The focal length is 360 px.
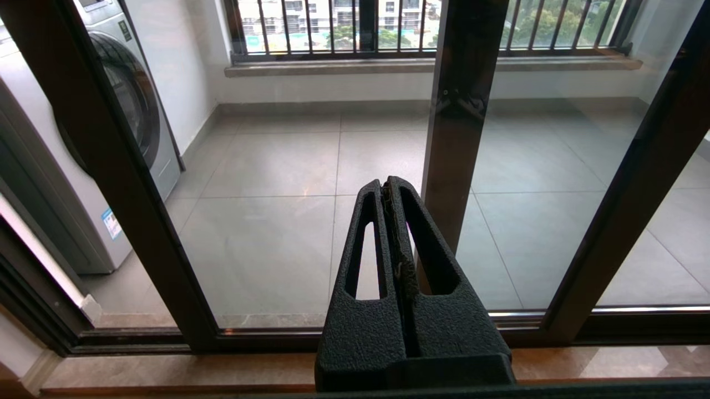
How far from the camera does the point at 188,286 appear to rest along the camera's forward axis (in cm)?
78.4

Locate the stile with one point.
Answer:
(106, 183)

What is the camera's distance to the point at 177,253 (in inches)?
28.40

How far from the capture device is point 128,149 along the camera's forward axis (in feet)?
1.871
